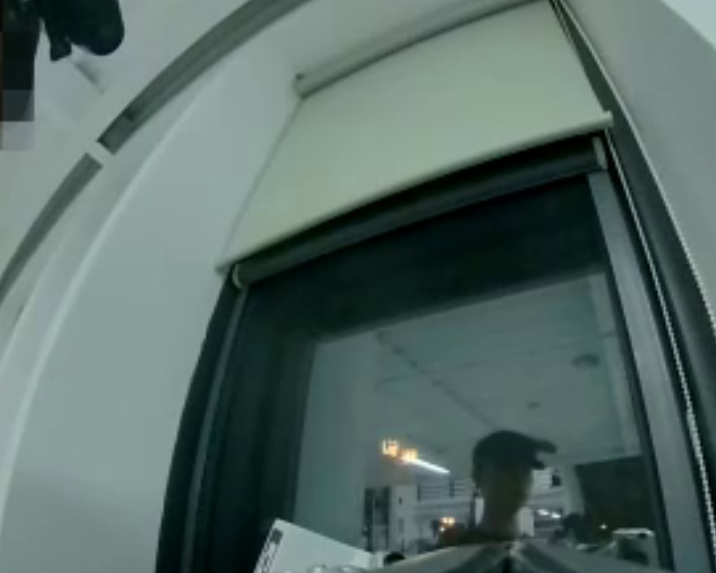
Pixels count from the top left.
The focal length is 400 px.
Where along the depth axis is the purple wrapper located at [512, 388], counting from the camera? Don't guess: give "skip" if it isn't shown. skip
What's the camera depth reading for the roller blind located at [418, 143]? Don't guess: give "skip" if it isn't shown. 704 mm.
